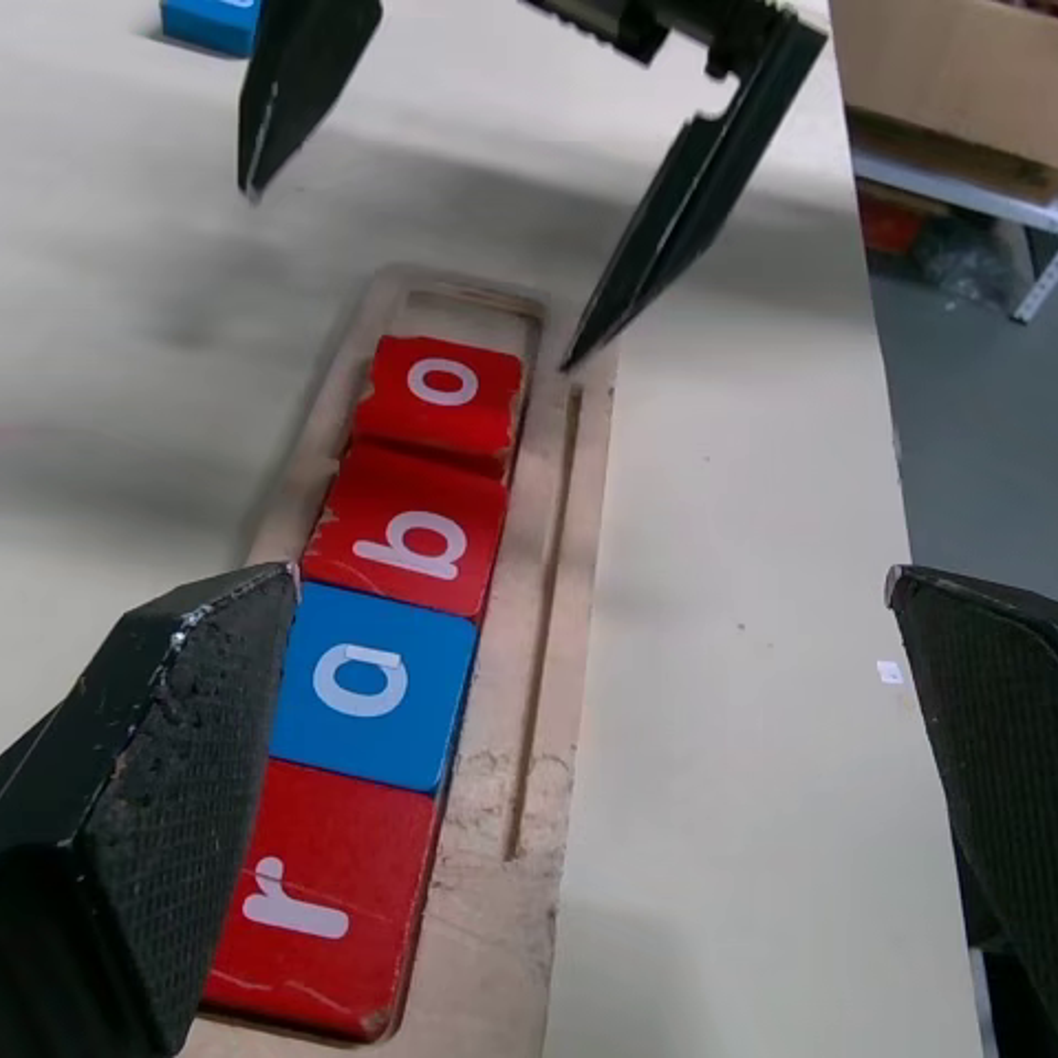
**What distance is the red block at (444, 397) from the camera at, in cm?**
16.8 centimetres

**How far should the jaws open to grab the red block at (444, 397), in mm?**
30 millimetres

